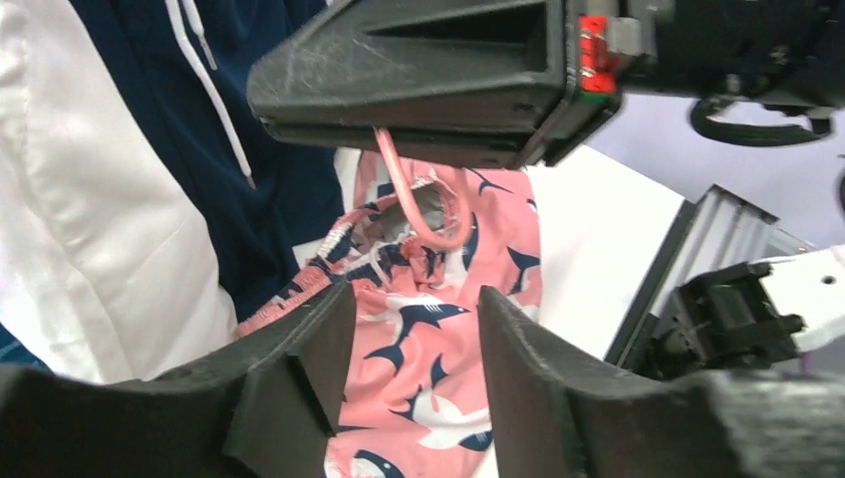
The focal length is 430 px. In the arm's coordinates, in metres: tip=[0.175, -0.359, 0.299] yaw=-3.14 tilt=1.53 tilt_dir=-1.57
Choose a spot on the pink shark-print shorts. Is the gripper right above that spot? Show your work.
Pink shark-print shorts: pixel (415, 415)
Spot straight below the gripper: (394, 442)
Error right in the picture ≈ 0.018 m
Error up in the picture ≈ 0.032 m
Picture right, in the arm's axes = (cos(yaw), sin(yaw)) = (cos(-3.14), sin(-3.14)) = (-1.000, -0.002)
Picture up, in the arm's axes = (-sin(yaw), cos(yaw)) = (0.002, -1.000)
Move = error right × picture right + error up × picture up = 0.018 × (-1.000, -0.002) + 0.032 × (0.002, -1.000) = (-0.018, -0.032) m
Goal = tip + move = (0.175, -0.359) + (-0.018, -0.032) = (0.157, -0.391) m
Length of the move = √((-0.018)² + (-0.032)²) = 0.037 m
Lined up (within 0.02 m)? 0.037 ≥ 0.02, so no
